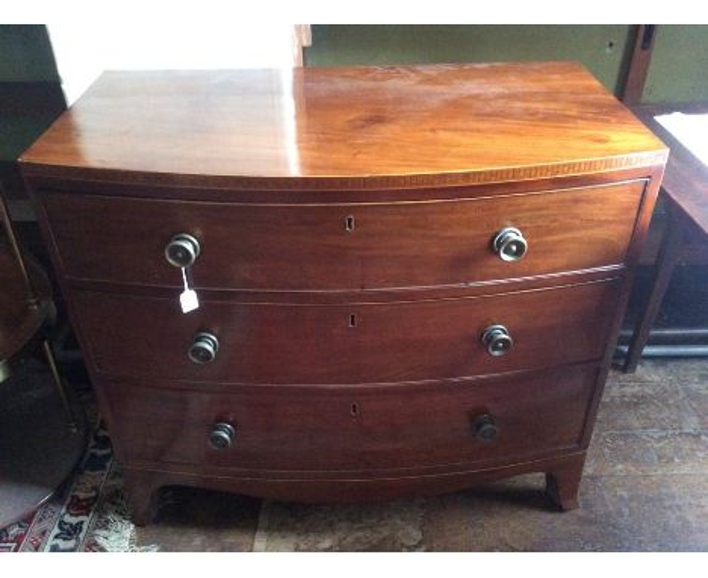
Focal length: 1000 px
Euclidean the mahogany chest of drawers located at (x=348, y=271)–the drawer front located at (x=342, y=241) = 0.06m
the drawer front located at (x=342, y=241) major axis length = 0.89m
the mahogany chest of drawers located at (x=348, y=271) distance from viewpoint = 1.56m
larger object (the wooden chest top located at (x=344, y=126) vs the bottom drawer located at (x=356, y=421)) = the wooden chest top
approx. length of the middle drawer located at (x=345, y=335) = 0.86m
the white paper price tag located at (x=188, y=297) longest dimension = 0.07m
lens-to-wooden chest top located at (x=344, y=126) distance = 1.60m
